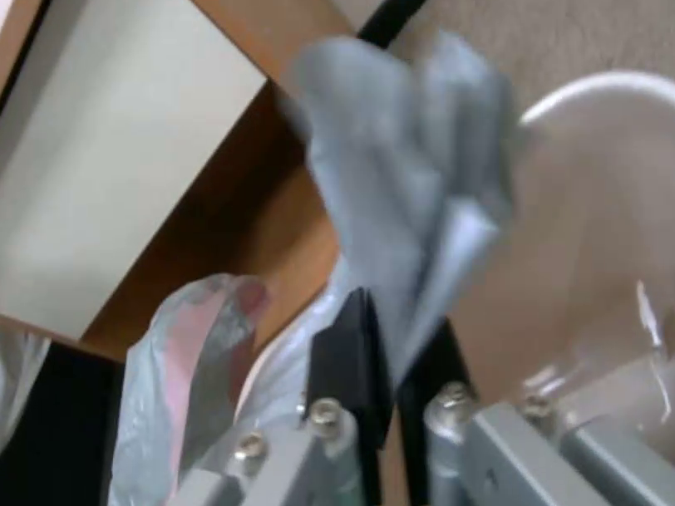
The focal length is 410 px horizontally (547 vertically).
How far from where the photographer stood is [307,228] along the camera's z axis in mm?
603

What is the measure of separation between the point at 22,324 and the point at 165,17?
0.34m

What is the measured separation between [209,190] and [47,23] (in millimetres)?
499

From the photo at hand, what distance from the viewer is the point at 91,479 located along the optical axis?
0.52 m

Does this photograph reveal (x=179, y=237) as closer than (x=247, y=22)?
No

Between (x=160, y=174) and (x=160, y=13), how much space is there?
0.398ft

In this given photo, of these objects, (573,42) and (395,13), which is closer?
(573,42)

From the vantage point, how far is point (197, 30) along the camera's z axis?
32.2cm

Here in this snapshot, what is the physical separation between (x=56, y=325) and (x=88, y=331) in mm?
44

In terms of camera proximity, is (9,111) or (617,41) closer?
(9,111)

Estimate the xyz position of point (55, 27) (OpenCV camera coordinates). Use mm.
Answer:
(-204, -123, 296)

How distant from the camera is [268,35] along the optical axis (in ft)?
1.20

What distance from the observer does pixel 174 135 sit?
37.1cm

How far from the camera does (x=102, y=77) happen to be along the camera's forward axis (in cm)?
32.5

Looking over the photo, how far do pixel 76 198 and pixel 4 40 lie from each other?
12.9cm

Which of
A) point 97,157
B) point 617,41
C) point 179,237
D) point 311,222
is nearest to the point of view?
point 97,157

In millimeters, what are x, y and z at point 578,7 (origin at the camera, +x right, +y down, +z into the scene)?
(302, -230, 486)

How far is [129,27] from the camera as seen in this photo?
309 mm

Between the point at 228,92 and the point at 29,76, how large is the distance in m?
0.15

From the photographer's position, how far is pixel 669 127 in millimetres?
145

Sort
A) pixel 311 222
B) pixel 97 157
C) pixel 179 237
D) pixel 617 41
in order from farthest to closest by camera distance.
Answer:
pixel 179 237, pixel 311 222, pixel 617 41, pixel 97 157

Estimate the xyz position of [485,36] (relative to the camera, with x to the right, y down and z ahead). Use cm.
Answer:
(21.4, -23.4, 57.1)

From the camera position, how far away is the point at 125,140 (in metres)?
0.36
